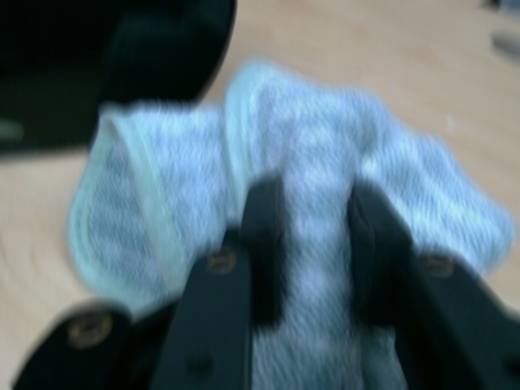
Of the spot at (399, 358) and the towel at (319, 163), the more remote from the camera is the towel at (319, 163).
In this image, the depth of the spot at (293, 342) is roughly 0.08m.
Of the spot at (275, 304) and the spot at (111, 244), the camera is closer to the spot at (275, 304).
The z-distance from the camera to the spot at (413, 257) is 0.07m.
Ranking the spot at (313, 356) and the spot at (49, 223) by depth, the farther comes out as the spot at (49, 223).
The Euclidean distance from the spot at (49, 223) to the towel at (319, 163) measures 0.12m.
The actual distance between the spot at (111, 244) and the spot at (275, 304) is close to 0.08m.
